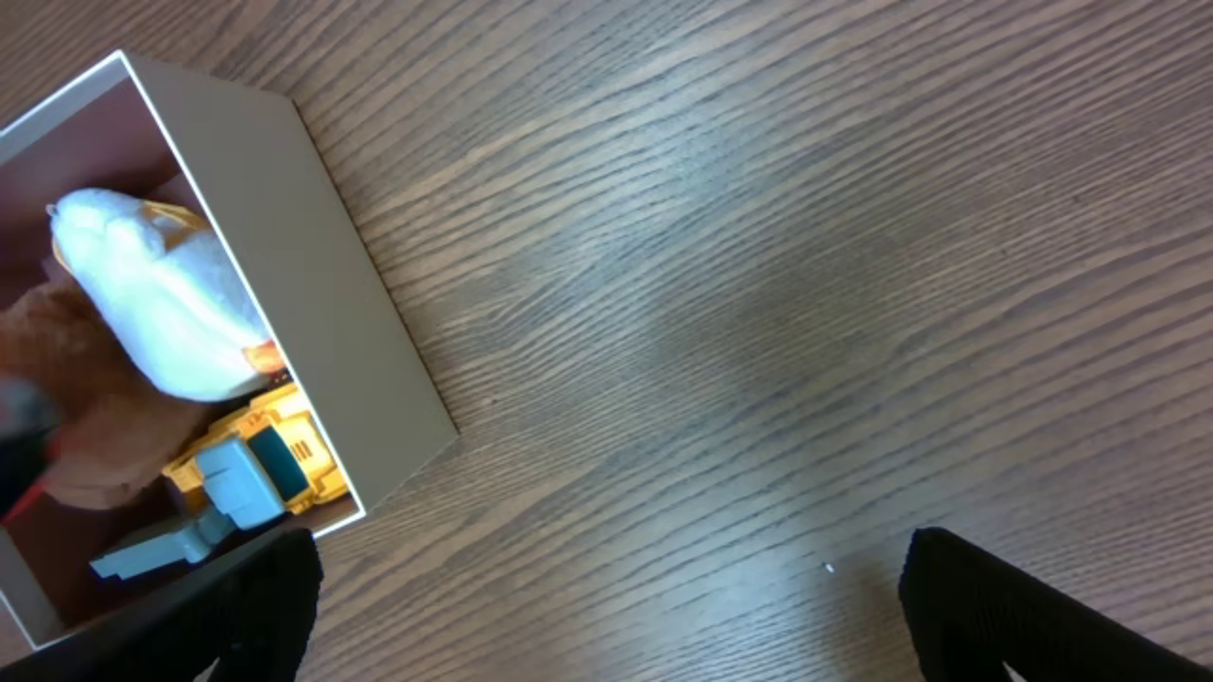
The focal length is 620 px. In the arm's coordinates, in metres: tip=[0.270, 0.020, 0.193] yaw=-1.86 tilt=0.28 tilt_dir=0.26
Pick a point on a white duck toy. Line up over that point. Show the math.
White duck toy: pixel (141, 252)
Going straight down, the gripper lands at: (667, 333)
Error right in the image: about -0.221 m
Error up in the image: about 0.039 m
Image right, in the arm's axes = (cos(yaw), sin(yaw)) = (cos(-1.86), sin(-1.86)) = (-0.285, -0.958)
Image up, in the arm's axes = (-sin(yaw), cos(yaw)) = (0.958, -0.285)
Move = error right * image right + error up * image up = -0.221 * (-0.285, -0.958) + 0.039 * (0.958, -0.285) = (0.100, 0.201) m
Target = tip + move = (0.270, 0.020) + (0.100, 0.201) = (0.370, 0.221) m
Length of the move = sqrt(0.100^2 + 0.201^2) = 0.225 m
Lined up before the move (within 0.02 m)? 0.225 >= 0.02, so no
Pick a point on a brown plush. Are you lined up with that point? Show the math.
Brown plush: pixel (127, 429)
Going straight down, the gripper lands at: (667, 333)
Error right in the image: about -0.239 m
Error up in the image: about -0.041 m
Image right, in the arm's axes = (cos(yaw), sin(yaw)) = (cos(-1.86), sin(-1.86)) = (-0.285, -0.958)
Image up, in the arm's axes = (-sin(yaw), cos(yaw)) = (0.958, -0.285)
Move = error right * image right + error up * image up = -0.239 * (-0.285, -0.958) + (-0.041) * (0.958, -0.285) = (0.029, 0.241) m
Target = tip + move = (0.270, 0.020) + (0.029, 0.241) = (0.299, 0.261) m
Length of the move = sqrt(0.029^2 + 0.241^2) = 0.243 m
Lined up (within 0.02 m)? 0.243 >= 0.02, so no
